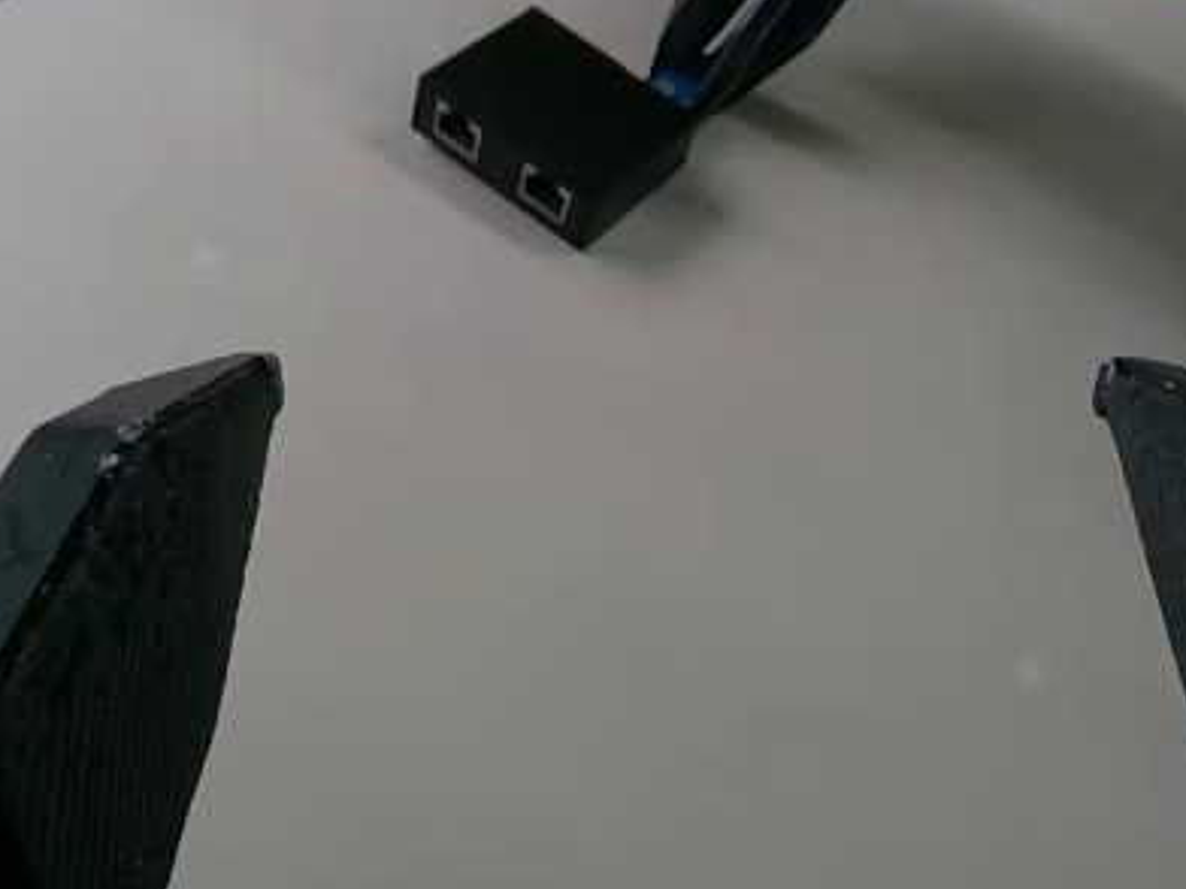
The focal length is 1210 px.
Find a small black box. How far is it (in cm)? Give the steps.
Pixel: (534, 110)
Endpoints: (460, 55), (649, 192)
Apparent size = √((649 - 460)² + (192 - 55)²) = 233 px
Actual size ≈ 5.7 cm
Distance from the camera = focal length × actual size / apparent size = 1210 × 5.7 / 233 = 29.6 cm
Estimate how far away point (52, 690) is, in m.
0.062
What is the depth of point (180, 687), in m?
0.078
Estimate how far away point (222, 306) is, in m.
0.255
